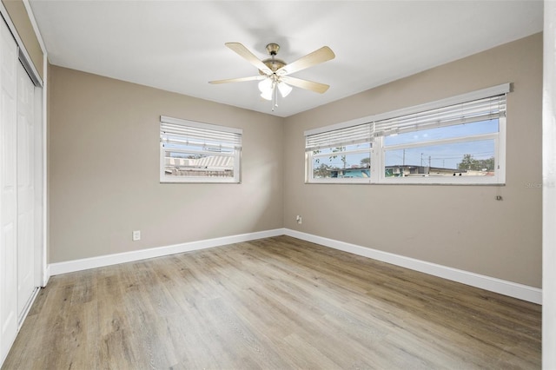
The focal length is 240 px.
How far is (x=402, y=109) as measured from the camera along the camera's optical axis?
3156 millimetres

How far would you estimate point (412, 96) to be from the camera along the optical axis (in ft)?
10.1

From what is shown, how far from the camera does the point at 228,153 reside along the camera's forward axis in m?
4.32

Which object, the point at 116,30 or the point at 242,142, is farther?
the point at 242,142

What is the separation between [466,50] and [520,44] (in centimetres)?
41

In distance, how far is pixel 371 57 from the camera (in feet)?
8.75

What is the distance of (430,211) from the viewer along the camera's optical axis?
2.93 metres

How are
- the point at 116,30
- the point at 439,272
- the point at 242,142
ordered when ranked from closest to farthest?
the point at 116,30, the point at 439,272, the point at 242,142

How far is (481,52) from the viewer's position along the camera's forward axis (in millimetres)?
2533

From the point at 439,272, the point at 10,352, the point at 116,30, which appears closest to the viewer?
the point at 10,352

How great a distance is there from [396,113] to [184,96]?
3.09 meters

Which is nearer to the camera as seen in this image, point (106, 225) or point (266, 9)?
point (266, 9)

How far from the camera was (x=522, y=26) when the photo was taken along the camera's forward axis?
213cm

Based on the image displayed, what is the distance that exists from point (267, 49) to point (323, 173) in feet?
7.95

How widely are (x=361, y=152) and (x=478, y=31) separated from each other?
1838 mm

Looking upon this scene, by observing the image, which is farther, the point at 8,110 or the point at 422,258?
the point at 422,258

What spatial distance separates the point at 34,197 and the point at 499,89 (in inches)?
185

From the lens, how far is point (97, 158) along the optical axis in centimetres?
312

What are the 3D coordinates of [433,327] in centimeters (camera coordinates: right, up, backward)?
(119, -109, -187)

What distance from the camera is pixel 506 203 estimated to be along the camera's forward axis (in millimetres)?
2404

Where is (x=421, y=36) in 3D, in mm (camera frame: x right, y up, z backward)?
(1338, 1386, -2275)

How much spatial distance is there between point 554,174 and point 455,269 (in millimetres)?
2919

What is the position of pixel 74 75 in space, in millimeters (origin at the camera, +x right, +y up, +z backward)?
(-2471, 1333, -2967)
